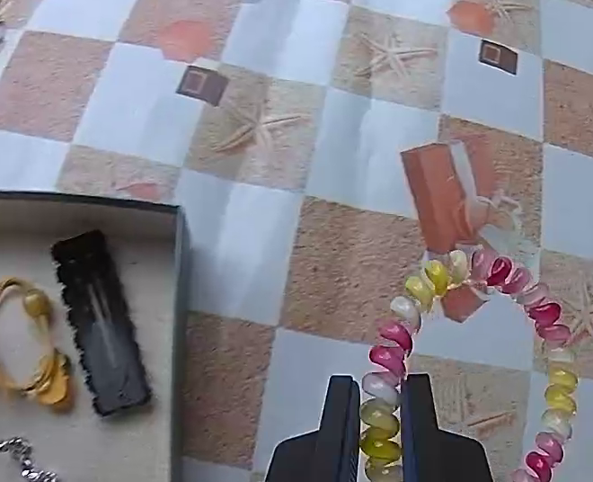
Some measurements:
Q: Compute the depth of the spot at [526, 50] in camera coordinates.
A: 31.7 cm
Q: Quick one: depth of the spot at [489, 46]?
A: 31.4 cm
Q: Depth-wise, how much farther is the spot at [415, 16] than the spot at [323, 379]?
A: 7.2 cm
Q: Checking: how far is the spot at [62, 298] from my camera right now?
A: 23.7 cm
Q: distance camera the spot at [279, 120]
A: 28.7 cm
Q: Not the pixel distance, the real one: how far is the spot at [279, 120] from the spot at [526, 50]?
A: 16.6 cm
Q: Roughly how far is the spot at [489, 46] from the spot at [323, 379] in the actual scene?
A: 22.3 cm
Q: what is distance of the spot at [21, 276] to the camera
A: 24.2 cm
